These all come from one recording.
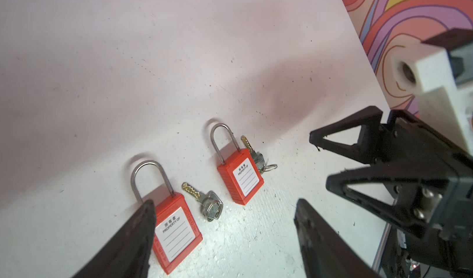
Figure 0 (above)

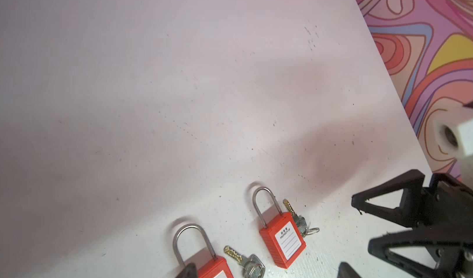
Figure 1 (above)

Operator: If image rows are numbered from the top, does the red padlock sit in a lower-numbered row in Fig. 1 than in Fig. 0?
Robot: No.
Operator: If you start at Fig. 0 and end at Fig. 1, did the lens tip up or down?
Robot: Up.
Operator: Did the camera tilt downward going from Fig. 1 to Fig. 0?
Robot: Yes.
